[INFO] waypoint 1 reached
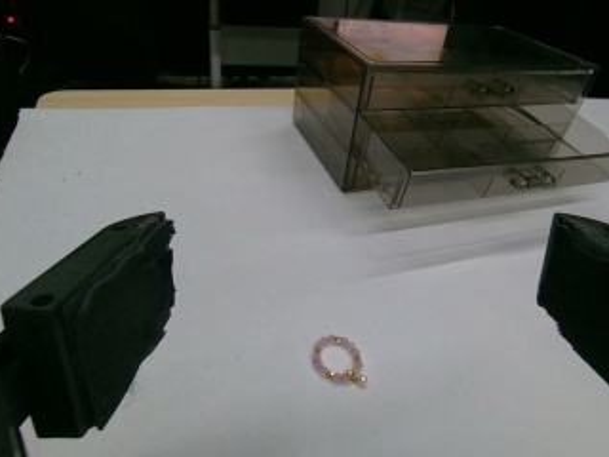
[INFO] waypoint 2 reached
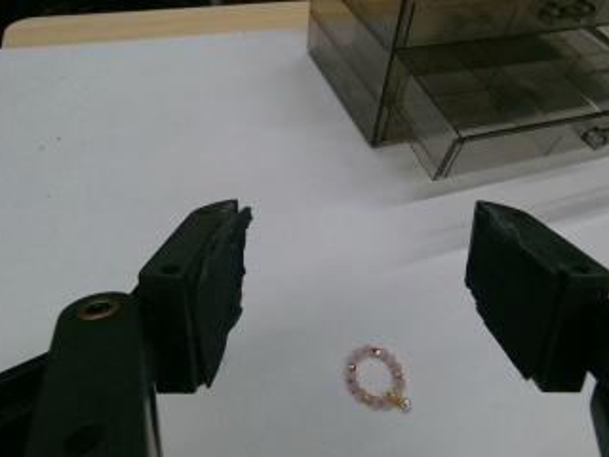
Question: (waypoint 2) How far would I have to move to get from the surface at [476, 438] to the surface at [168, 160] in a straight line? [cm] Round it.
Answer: 23 cm

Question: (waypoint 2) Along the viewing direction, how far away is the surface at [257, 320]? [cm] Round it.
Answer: 20 cm

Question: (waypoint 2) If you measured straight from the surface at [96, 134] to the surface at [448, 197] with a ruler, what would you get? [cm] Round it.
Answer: 23 cm

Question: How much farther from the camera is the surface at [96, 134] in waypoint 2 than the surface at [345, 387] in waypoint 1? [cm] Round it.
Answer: 7 cm

